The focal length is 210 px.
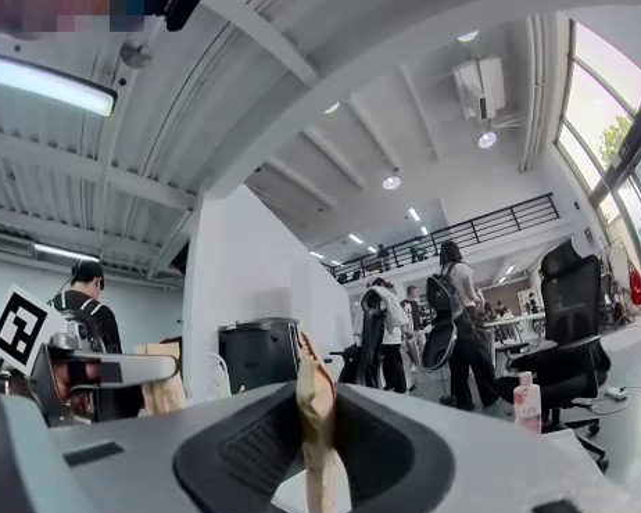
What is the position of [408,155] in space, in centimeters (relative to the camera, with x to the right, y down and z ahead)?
(261.4, -304.8, 579.6)

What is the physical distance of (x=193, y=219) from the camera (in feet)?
6.47

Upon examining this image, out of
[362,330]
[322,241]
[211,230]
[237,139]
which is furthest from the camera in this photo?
[322,241]

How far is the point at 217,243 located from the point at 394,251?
219.23 inches

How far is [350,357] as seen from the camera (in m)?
1.30

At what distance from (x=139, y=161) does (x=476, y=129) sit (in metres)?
7.01

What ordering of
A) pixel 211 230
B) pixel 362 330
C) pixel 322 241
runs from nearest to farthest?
pixel 362 330 → pixel 211 230 → pixel 322 241

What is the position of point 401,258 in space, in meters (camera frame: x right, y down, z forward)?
(2.476, 0.033, 6.165)

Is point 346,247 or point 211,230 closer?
point 211,230

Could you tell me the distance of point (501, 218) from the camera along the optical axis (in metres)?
4.47

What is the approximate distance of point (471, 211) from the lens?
523.4 centimetres

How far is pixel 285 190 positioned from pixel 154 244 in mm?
4457

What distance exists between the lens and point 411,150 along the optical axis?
18.421 ft

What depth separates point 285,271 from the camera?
3.70 m

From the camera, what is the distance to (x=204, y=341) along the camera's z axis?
4.838ft

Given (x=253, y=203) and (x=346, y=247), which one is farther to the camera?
(x=346, y=247)

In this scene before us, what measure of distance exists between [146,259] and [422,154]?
757.8 centimetres

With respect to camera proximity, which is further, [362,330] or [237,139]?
[237,139]

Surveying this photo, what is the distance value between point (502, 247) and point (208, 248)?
6.07 meters

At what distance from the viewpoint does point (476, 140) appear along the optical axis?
4778 millimetres

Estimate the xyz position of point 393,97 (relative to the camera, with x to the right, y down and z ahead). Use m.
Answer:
(1.695, -3.767, 4.242)

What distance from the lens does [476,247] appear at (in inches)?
183.22

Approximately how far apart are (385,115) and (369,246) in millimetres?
4586
